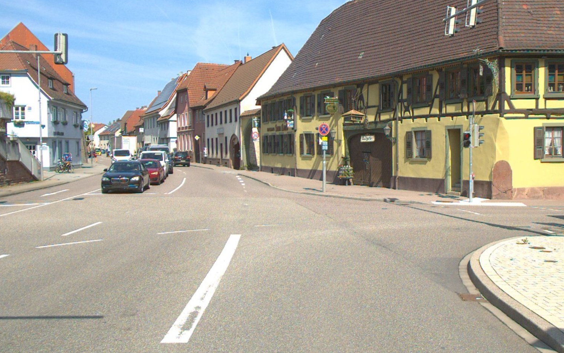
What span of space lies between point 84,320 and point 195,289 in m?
1.92

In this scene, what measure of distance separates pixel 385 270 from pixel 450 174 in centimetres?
2173

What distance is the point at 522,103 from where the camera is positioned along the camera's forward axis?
88.0ft

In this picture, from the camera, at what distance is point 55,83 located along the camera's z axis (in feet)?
178

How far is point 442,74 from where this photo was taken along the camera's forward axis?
2998cm

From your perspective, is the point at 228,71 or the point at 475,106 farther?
the point at 228,71

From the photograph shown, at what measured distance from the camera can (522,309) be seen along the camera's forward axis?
641 cm

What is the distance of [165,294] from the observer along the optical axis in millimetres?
7732

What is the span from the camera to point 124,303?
721cm

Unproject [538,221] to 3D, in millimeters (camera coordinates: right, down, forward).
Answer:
(7676, 1290, 17764)

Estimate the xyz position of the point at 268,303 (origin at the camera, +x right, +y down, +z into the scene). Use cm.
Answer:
(-16, 143, 720)

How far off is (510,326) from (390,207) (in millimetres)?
17704

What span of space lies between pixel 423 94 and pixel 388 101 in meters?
3.42

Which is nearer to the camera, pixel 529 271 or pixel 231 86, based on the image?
pixel 529 271

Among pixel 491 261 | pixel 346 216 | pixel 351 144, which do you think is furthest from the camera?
pixel 351 144

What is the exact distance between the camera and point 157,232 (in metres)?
14.6

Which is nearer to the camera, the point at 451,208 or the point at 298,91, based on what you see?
the point at 451,208

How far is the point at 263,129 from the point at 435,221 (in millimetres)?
34506

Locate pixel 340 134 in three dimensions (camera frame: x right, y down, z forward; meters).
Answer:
(3.74, -2.58, 38.76)

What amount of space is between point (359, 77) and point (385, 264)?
27.8 m

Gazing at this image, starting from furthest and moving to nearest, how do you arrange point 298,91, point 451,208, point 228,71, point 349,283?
point 228,71 > point 298,91 > point 451,208 > point 349,283

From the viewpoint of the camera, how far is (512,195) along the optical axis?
27.0 m

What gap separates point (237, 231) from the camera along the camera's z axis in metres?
15.1
